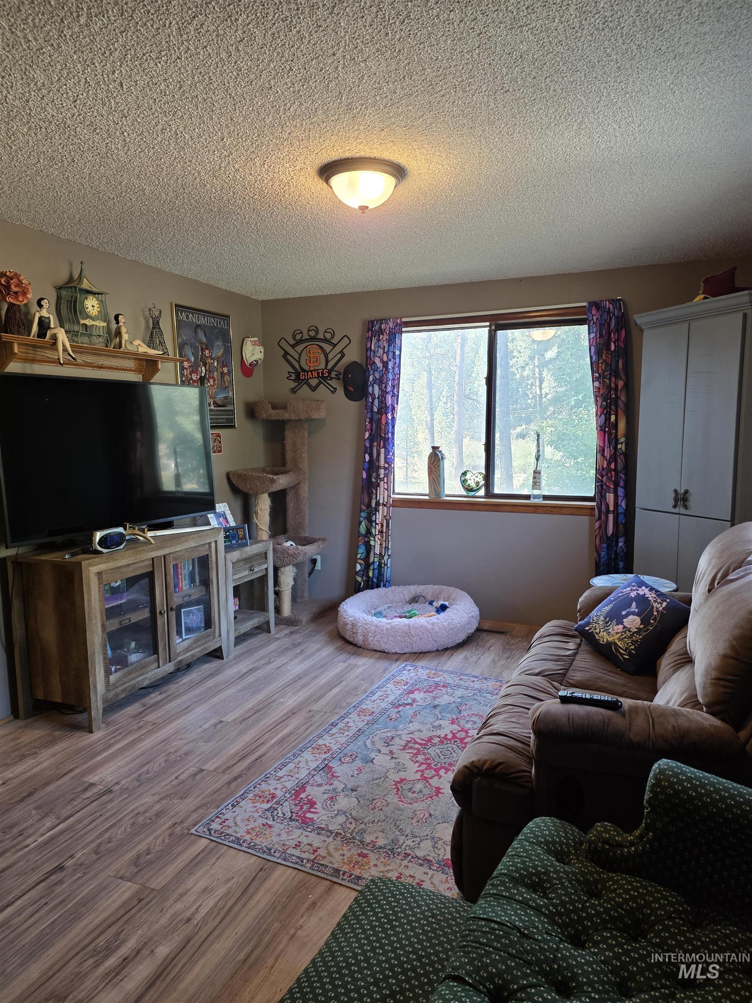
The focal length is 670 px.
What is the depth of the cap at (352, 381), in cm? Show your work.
Edge pixels: (353, 360), (354, 401)
Actual size ≈ 29.6 cm
Apparent size = sqrt((354 - 353)^2 + (401 - 360)^2) = 41 px
Distance = focal length * actual size / apparent size = 670 * 29.6 / 41 = 483.7 cm
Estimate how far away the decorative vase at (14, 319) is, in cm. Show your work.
Edge pixels: (15, 303), (15, 335)
Actual size ≈ 14.7 cm
Apparent size = 335 - 303 = 32 px
Distance = focal length * actual size / apparent size = 670 * 14.7 / 32 = 307.8 cm
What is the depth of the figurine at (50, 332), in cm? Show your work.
Edge pixels: (41, 297), (74, 361)
Actual size ≈ 33.8 cm
Apparent size = sqrt((74 - 41)^2 + (361 - 297)^2) = 72 px
Distance = focal length * actual size / apparent size = 670 * 33.8 / 72 = 314.5 cm
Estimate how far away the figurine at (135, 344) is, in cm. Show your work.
Edge pixels: (110, 346), (164, 354)
Actual size ≈ 30.7 cm
Apparent size = sqrt((164 - 110)^2 + (354 - 346)^2) = 55 px
Distance = focal length * actual size / apparent size = 670 * 30.7 / 55 = 374.0 cm
